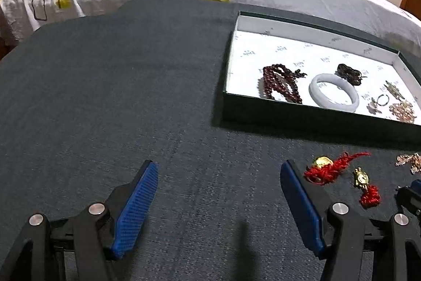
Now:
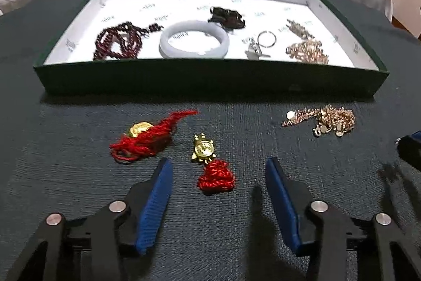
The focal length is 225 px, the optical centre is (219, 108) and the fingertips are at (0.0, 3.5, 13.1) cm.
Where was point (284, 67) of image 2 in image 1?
[398, 125]
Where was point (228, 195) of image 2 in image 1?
[375, 209]
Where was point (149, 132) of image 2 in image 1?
[334, 165]
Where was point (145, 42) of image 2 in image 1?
[298, 87]
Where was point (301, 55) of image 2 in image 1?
[399, 113]
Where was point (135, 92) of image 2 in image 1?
[298, 129]
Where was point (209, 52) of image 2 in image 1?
[347, 105]
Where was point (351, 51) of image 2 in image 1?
out of view
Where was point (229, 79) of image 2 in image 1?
[365, 130]
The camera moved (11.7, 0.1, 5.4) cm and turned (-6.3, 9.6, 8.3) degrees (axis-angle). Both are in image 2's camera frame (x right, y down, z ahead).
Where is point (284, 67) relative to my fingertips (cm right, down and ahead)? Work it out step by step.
Match in image 1: (398, 125)
Lens distortion: too large to triangulate
Depth by eye ≈ 16.1 cm
Right of the camera ≈ 4.9 cm
Down from the camera ≈ -3.0 cm
From the fingertips = (right, down, depth) − fingertips = (4.9, -3.0, 16.1) − (0.0, 3.5, 13.1) = (4.9, -6.5, 3.0) cm
Between the fingers? no
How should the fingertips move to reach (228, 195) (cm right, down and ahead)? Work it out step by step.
Match in image 1: (375, 209)
Lens distortion: too large to triangulate
Depth by eye ≈ 12.7 cm
Right of the camera ≈ 0.5 cm
Down from the camera ≈ 5.2 cm
From the fingertips = (right, down, depth) − fingertips = (0.5, 5.2, 12.7) − (0.0, 3.5, 13.1) = (0.5, 1.7, -0.4) cm
Between the fingers? maybe
